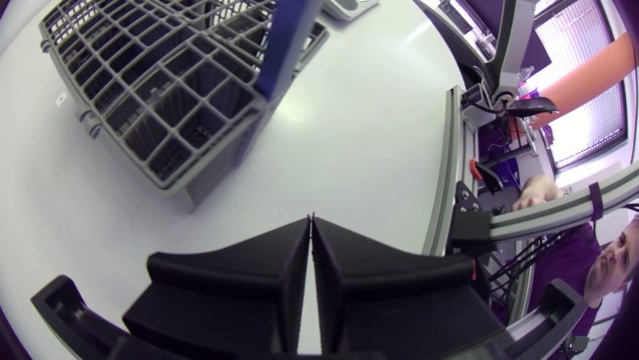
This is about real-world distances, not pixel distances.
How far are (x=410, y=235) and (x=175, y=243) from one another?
27.7 centimetres

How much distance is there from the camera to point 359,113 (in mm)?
300

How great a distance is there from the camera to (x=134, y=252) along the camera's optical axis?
5.63 inches

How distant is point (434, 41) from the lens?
0.57 m

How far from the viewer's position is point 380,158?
0.29m

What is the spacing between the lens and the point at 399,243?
0.26m

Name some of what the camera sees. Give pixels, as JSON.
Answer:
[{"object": "basket", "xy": [161, 91]}]

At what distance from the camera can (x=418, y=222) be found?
28.6 centimetres

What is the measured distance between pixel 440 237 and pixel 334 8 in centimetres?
39.6

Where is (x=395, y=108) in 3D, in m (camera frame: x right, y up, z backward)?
(0.138, 0.088, -0.339)

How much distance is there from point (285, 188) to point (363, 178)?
0.10 m

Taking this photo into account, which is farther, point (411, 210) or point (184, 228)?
point (411, 210)

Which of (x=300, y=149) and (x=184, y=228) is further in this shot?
(x=300, y=149)

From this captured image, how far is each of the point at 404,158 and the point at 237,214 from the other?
24.1 centimetres

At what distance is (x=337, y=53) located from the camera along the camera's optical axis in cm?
32.5

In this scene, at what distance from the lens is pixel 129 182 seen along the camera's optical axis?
0.16 meters

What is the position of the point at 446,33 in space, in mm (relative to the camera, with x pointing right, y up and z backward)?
(991, 939, -1222)

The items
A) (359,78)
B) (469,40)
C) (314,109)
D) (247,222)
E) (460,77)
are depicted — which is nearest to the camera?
(247,222)
